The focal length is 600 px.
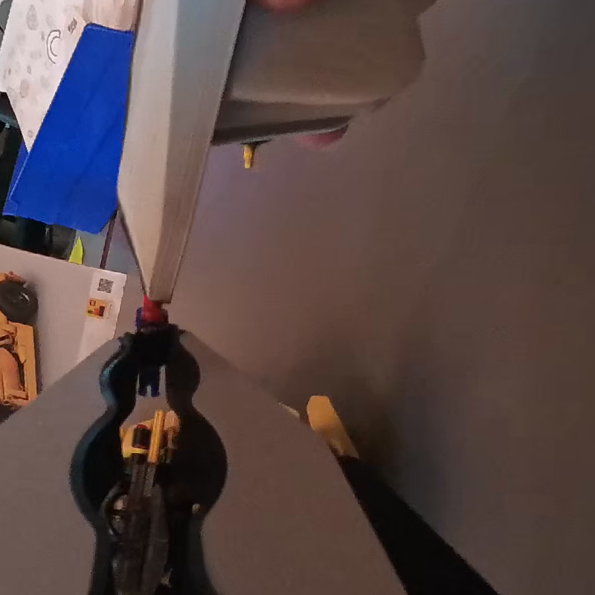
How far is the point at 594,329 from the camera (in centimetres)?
16.8

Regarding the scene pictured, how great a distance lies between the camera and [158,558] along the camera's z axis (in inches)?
7.93

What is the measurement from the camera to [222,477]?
90 millimetres

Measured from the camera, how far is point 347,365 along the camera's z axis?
234 millimetres

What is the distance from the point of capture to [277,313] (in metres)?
0.289

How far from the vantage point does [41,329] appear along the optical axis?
18.42 inches

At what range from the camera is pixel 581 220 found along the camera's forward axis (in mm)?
184

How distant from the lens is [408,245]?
233 mm

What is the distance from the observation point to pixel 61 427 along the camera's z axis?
9.3 centimetres
